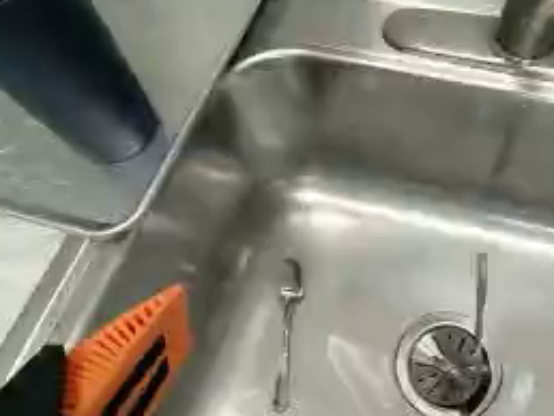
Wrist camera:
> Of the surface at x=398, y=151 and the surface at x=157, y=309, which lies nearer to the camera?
The surface at x=157, y=309.
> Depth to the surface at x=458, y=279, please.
566 millimetres.
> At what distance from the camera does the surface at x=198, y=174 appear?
482 millimetres.
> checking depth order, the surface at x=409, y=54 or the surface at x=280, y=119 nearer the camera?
The surface at x=409, y=54.
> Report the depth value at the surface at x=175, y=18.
527 millimetres.
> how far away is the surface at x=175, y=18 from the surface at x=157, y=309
421 millimetres.
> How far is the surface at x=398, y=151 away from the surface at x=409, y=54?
121 millimetres.
